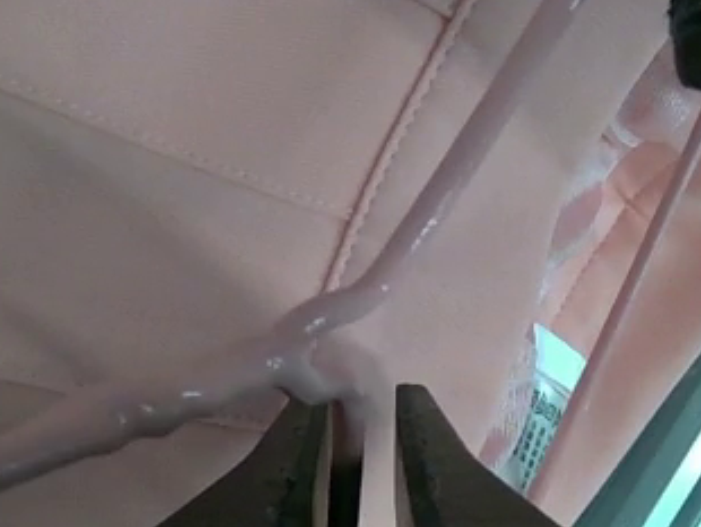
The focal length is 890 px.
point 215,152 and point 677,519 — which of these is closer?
point 215,152

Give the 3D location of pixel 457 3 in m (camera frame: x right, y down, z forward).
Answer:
(0.018, -0.044, 0.153)

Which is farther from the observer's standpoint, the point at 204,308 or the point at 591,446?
the point at 591,446

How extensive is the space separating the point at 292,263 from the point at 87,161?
0.120 feet

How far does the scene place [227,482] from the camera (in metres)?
0.100

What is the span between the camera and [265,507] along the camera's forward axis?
3.64 inches

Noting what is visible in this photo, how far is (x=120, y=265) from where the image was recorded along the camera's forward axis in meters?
0.141

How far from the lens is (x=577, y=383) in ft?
0.721

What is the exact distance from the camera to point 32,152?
0.133m

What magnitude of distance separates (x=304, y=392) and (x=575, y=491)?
12.0 centimetres

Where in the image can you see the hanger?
[512,93]

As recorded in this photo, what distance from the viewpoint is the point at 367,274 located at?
15.2cm

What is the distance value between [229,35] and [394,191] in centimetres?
3.7

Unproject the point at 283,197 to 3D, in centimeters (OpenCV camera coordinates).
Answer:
(-1.1, -1.1, 14.8)

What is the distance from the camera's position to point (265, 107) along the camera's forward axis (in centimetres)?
14.5

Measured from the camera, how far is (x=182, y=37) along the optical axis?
0.138 meters

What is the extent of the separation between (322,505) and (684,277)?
14.2 centimetres
